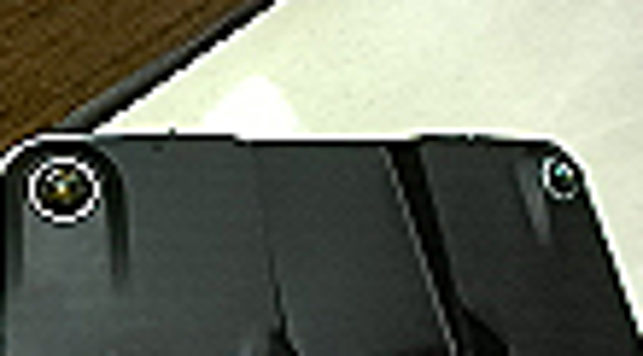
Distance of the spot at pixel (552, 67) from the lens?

About 120.0 centimetres

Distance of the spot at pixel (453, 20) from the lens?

About 111.4 centimetres

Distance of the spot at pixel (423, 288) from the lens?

About 55.8 centimetres

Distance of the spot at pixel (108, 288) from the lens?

About 39.5 centimetres

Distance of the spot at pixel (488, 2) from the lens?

About 117.2 centimetres

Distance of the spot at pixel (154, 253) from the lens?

About 41.7 centimetres

